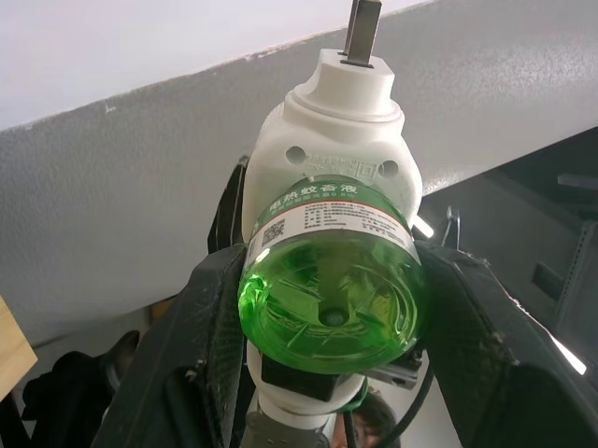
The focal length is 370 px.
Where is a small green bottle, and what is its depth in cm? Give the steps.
Pixel: (333, 298)
Opposite edges: (334, 179), (334, 373)
Size in pixels = 373 - 179 = 194 px
True size: about 4.5 cm
Distance from the camera = focal length * true size / size in pixels = 370 * 4.5 / 194 = 8.6 cm
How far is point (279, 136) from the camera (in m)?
0.094
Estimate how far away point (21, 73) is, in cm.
35.9
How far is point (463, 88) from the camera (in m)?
0.752
